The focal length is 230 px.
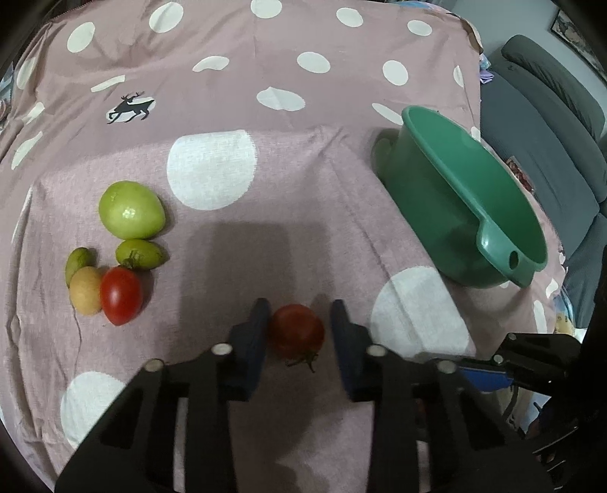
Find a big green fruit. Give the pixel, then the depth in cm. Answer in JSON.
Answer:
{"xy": [130, 208], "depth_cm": 10.5}

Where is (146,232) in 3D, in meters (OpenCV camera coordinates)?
(-0.093, -0.009, 0.115)

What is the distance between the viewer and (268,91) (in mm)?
267

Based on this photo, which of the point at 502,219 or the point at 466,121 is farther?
the point at 466,121

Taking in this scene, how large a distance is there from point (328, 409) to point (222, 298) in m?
0.086

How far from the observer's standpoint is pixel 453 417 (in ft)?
0.137

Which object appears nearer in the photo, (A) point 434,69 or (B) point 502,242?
(B) point 502,242

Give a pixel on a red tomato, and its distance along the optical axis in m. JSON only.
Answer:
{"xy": [120, 295], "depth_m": 0.087}

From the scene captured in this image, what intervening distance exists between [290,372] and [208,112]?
0.257 meters

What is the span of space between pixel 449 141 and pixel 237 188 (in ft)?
0.852

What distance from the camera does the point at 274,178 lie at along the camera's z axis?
171mm

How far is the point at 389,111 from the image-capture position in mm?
354

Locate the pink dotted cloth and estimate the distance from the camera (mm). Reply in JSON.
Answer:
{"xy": [266, 181], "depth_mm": 169}

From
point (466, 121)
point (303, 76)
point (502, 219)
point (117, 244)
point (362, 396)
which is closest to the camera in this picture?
point (362, 396)

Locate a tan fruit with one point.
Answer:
(85, 290)

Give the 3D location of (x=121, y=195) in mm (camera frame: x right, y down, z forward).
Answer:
(-107, -30, 103)

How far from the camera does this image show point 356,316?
13.3 cm

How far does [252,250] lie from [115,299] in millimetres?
88

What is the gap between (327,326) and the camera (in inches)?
5.07

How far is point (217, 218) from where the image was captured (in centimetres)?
14.9

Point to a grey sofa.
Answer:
(550, 125)

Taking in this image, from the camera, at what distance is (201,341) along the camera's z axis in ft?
0.353
